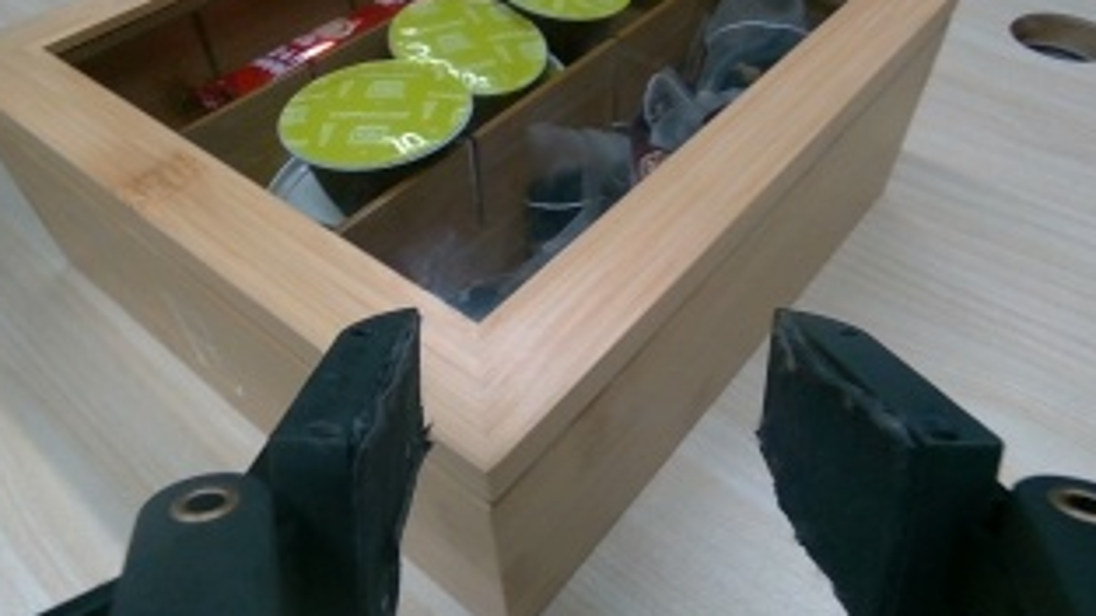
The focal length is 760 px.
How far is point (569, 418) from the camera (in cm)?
14.4
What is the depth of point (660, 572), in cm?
20.3
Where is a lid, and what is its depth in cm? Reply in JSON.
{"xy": [383, 113], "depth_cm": 20.8}
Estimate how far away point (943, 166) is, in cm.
31.4
